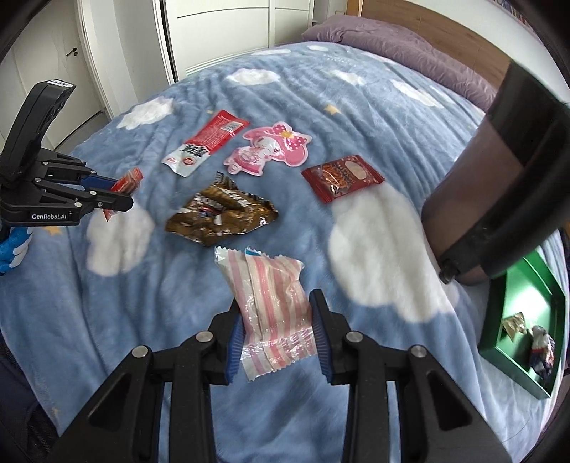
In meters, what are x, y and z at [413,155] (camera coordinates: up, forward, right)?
(0.131, 0.280, 0.213)

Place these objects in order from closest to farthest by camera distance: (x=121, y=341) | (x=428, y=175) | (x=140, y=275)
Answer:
(x=121, y=341)
(x=140, y=275)
(x=428, y=175)

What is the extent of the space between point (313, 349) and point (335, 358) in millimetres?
48

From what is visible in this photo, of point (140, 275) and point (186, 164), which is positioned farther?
point (186, 164)

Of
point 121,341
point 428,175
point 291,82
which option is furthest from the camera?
point 291,82

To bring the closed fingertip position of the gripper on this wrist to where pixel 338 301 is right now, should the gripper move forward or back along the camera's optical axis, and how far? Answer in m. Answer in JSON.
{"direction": "forward", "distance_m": 0.055}

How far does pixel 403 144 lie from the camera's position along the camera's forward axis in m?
0.291

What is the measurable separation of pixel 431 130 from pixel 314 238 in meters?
0.383

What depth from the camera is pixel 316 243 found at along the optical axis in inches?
8.25

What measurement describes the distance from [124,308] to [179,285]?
2.90 inches

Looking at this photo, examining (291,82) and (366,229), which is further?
(291,82)

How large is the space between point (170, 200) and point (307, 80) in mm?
410

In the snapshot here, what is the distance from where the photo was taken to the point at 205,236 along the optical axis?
20.5 centimetres

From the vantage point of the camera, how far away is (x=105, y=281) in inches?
7.50

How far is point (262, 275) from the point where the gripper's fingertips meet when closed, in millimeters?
33

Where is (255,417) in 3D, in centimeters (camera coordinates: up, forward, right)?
(-14.2, 13.2, -1.8)

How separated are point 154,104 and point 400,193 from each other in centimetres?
55.2

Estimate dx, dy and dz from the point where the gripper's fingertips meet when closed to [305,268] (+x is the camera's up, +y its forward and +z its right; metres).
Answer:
(0.009, 0.069, 0.024)

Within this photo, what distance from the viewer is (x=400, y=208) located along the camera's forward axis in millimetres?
223

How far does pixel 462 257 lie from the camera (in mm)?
168

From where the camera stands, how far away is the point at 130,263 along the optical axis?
0.207m

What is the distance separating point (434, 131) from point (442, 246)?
0.302 m

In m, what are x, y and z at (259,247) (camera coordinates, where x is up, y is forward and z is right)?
(-0.008, 0.211, -0.018)

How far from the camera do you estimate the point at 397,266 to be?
0.631 feet

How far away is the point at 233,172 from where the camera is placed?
0.257m

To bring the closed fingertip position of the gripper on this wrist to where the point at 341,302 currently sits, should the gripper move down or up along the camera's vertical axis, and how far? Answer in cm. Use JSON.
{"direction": "down", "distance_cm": 2.0}

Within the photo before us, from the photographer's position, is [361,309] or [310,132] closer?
[361,309]
